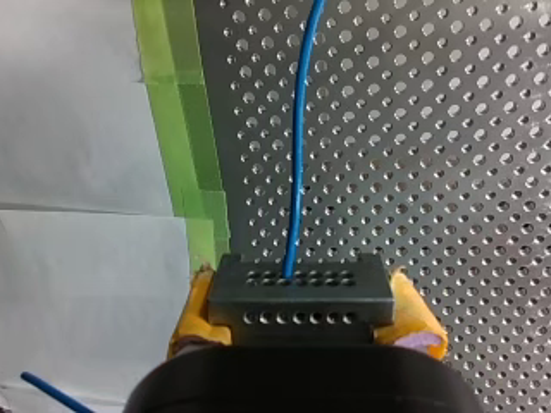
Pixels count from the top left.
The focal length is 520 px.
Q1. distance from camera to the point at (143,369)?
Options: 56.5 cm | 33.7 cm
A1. 56.5 cm

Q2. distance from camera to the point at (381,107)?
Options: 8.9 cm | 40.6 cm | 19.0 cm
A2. 40.6 cm

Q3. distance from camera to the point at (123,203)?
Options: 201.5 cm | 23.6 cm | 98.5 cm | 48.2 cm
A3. 48.2 cm

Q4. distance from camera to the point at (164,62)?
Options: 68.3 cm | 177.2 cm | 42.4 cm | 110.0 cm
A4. 42.4 cm

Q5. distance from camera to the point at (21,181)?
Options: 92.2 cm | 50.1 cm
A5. 50.1 cm

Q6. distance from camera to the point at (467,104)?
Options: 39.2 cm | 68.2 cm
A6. 39.2 cm

